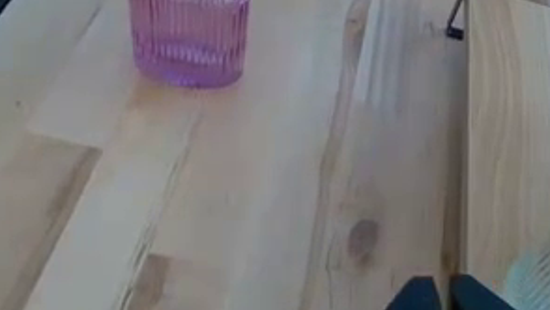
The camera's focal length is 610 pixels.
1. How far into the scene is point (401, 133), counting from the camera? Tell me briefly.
Looks like 0.404 m.
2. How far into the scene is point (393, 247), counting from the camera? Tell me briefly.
Looks like 0.347 m.
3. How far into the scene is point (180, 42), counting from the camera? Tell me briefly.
Looks like 0.380 m.
